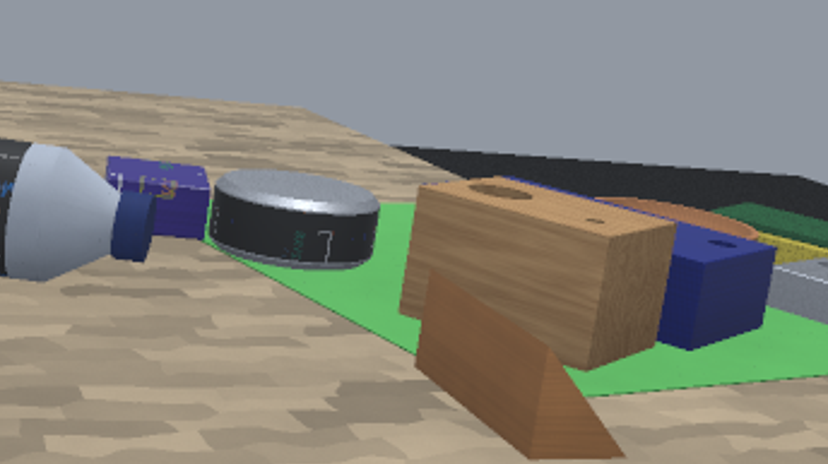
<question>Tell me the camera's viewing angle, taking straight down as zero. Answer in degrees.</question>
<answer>79</answer>
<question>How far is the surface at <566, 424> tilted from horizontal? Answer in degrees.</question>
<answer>90</answer>
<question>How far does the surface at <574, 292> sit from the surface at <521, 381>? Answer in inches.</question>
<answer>4.7</answer>
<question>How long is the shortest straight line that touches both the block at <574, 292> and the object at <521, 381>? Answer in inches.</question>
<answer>1.2</answer>
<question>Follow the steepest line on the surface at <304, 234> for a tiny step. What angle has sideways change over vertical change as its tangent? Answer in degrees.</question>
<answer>0</answer>
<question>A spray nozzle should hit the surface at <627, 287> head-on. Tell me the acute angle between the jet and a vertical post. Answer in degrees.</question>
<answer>90</answer>
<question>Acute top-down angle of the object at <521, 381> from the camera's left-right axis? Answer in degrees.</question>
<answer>67</answer>
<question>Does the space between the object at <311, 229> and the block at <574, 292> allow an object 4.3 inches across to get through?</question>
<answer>Nope.</answer>
